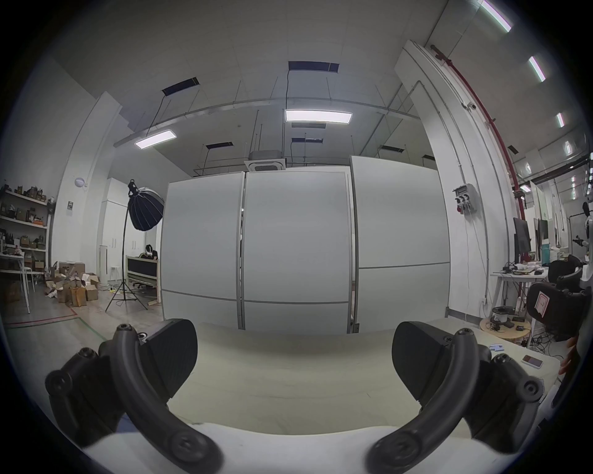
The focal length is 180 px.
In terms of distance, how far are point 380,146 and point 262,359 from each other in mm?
6795

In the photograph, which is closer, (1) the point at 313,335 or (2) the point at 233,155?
(1) the point at 313,335

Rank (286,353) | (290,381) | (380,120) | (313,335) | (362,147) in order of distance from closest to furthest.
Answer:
(290,381), (286,353), (313,335), (380,120), (362,147)

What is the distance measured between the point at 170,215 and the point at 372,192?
2115mm

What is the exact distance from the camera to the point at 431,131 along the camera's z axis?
6.977 ft

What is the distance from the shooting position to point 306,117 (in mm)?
2744

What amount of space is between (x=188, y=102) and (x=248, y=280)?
5577 millimetres

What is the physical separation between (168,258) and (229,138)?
240.12 inches

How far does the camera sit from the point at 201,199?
62.57 inches

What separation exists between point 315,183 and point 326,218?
344 millimetres

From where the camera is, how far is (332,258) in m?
1.505

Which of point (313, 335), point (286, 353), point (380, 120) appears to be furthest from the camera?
point (380, 120)

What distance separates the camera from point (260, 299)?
4.839ft

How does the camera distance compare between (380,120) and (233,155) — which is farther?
(233,155)

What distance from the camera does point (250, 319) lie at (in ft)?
4.768

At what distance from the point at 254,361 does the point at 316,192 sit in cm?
140.5

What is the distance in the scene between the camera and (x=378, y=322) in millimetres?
1407

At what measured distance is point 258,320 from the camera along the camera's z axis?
1452 millimetres

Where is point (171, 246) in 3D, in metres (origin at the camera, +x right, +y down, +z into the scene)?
(-1.319, 0.088, 1.546)

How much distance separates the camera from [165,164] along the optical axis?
6293 millimetres

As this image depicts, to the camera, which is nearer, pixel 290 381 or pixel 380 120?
pixel 290 381

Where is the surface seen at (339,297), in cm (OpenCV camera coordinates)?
(38.3, 52.5, 146.4)

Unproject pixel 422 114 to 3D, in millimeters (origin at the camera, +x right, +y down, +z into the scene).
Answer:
(2429, -2375, 2219)
